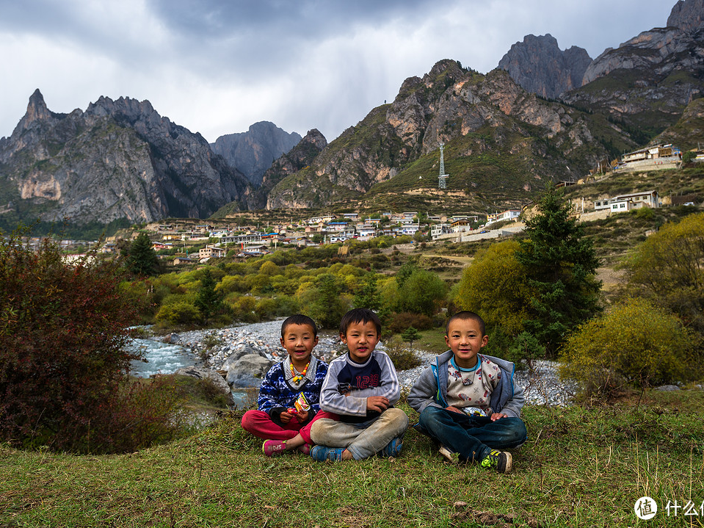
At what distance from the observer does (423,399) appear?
143 inches

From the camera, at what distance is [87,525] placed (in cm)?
212

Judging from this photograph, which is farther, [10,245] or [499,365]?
[10,245]

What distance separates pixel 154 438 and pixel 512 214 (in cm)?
7823

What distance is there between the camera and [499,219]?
247 ft

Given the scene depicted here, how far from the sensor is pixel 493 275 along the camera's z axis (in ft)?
58.1

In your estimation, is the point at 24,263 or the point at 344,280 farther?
the point at 344,280

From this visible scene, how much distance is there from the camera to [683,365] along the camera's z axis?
35.9 feet

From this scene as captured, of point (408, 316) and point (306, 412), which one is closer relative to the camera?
point (306, 412)

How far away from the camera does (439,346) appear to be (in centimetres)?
2183

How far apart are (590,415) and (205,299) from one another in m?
29.5

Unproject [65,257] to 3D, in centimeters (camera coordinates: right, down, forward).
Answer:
(-531, -12, 687)

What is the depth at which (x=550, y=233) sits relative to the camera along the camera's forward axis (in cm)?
1545

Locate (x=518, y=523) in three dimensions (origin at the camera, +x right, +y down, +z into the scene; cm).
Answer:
(89, 139, 190)

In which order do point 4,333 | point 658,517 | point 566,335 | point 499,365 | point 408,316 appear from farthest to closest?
point 408,316 > point 566,335 > point 4,333 > point 499,365 > point 658,517

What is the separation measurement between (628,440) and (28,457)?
574cm

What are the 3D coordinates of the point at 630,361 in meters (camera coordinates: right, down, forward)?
(8.45, 2.97, 10.70)

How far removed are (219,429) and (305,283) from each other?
36.4 metres

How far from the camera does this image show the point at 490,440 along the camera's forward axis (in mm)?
3116

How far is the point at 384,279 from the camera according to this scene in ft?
125

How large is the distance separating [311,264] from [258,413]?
52860 millimetres

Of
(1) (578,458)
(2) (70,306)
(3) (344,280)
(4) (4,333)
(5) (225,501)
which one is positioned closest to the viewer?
(5) (225,501)

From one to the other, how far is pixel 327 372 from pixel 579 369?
1006cm
